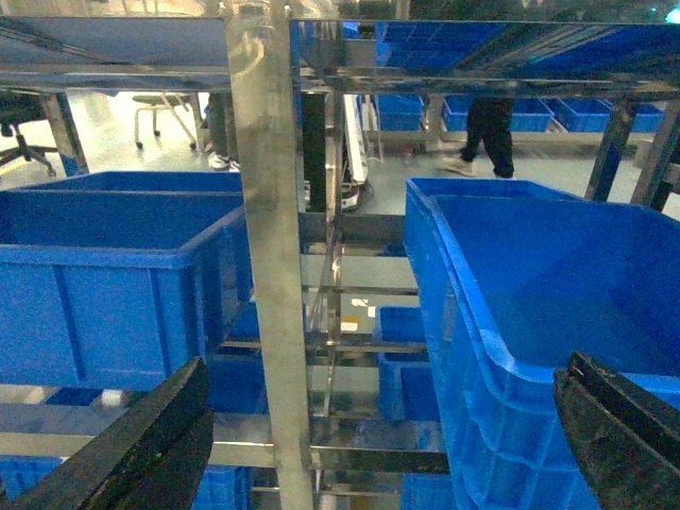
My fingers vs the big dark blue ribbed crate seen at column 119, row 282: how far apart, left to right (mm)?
246 to the left

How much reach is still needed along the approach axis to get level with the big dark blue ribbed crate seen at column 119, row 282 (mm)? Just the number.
298

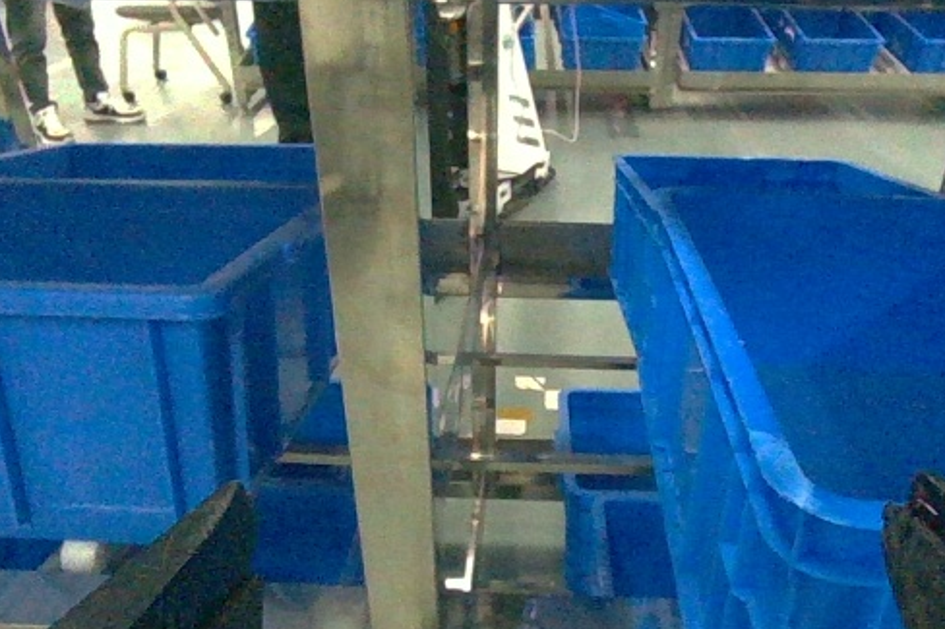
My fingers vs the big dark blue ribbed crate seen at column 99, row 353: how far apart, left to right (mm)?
243 to the left

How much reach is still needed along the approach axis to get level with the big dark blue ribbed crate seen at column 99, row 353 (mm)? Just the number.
297

